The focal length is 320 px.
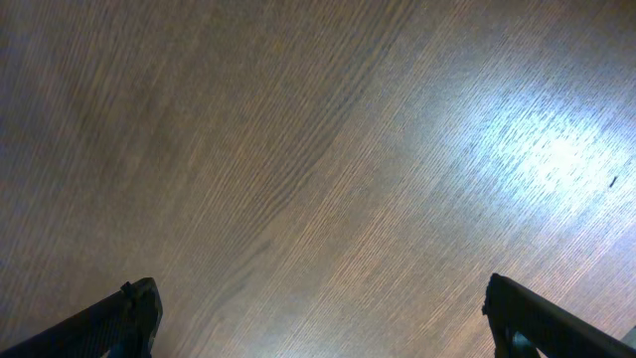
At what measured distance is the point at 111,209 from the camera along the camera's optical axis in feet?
0.943

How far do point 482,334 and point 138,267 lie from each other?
353mm

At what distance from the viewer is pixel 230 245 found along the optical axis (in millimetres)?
299

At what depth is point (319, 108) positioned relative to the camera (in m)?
0.267

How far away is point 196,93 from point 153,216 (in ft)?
0.386

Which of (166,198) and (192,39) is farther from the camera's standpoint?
(166,198)

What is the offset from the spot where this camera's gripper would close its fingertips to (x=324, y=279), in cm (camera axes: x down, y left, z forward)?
(6.4, -0.9, 21.7)

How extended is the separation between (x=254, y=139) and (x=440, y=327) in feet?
0.872

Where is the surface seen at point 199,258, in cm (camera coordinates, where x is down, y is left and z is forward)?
(7.5, 10.9, 30.2)

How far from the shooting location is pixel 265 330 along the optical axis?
0.326m

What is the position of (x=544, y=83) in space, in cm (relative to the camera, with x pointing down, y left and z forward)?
(-7.9, -19.0, 26.5)

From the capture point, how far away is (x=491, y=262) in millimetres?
310

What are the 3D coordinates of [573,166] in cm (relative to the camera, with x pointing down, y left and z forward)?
(-1.0, -23.1, 28.5)

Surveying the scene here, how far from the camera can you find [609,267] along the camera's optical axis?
315 mm

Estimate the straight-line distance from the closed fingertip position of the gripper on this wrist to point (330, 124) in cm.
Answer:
19.3

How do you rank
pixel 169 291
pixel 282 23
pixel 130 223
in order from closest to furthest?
pixel 282 23, pixel 130 223, pixel 169 291

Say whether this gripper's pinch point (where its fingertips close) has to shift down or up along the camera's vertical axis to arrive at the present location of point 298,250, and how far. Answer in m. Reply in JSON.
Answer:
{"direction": "down", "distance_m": 0.033}

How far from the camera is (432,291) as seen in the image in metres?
0.318

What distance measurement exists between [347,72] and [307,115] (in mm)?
47

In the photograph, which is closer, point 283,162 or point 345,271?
point 283,162

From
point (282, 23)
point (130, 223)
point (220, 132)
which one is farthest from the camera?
point (130, 223)

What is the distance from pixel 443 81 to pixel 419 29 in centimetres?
4.5

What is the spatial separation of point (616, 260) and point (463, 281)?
0.494ft

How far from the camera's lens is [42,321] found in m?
0.318

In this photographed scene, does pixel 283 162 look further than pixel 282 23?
Yes

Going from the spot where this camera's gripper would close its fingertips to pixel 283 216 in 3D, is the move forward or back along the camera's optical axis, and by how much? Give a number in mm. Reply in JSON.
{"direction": "forward", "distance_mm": 198}

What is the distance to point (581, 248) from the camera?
308mm
